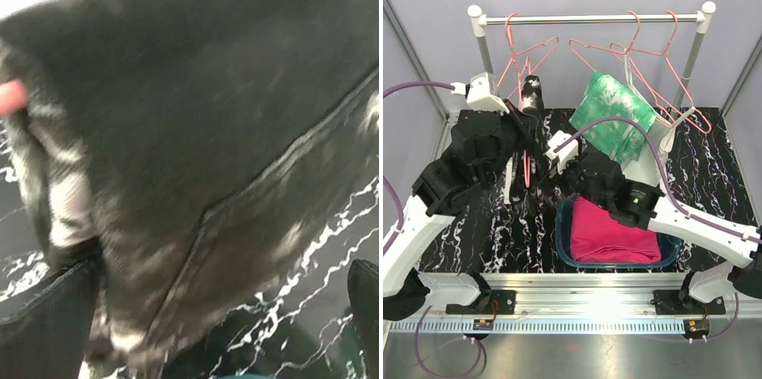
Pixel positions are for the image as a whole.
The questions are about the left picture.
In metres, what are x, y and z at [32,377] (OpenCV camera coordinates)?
(-0.036, 0.043, 0.101)

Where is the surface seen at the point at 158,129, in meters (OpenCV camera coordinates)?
(-0.007, -0.014, 0.104)

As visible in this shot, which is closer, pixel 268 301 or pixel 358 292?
pixel 358 292

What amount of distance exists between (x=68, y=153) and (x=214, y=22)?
0.043 meters

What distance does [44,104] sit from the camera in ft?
0.296

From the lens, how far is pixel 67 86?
3.54 inches

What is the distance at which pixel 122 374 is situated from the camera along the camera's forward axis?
42.4cm

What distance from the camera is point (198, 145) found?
11.2 cm

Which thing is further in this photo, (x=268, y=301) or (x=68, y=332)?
(x=268, y=301)

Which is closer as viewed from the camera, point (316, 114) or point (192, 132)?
point (192, 132)

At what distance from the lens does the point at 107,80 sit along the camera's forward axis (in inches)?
3.70

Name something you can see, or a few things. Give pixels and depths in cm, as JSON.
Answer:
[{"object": "black trousers", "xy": [234, 131], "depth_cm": 11.6}]

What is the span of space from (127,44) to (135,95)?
0.41 inches

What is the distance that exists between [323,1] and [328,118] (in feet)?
0.114

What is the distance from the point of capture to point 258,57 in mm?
109

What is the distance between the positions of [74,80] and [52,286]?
55 mm

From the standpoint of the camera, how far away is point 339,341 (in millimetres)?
453

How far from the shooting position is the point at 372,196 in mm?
561
